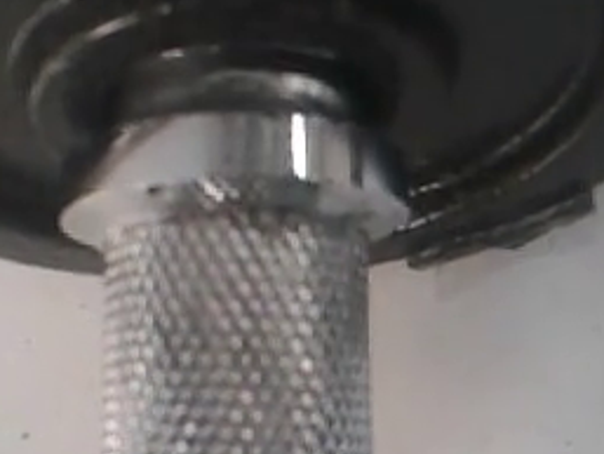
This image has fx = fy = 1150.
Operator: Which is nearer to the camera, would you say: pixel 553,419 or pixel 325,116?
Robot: Pixel 325,116.
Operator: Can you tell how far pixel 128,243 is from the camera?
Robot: 3.6 inches.
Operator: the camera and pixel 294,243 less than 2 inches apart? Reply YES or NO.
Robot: NO.
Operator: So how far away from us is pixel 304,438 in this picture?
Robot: 3.4 inches.
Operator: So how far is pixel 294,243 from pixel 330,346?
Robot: 0.3 inches.
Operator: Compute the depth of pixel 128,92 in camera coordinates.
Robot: 3.5 inches.
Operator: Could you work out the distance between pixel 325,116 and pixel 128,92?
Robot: 0.6 inches.
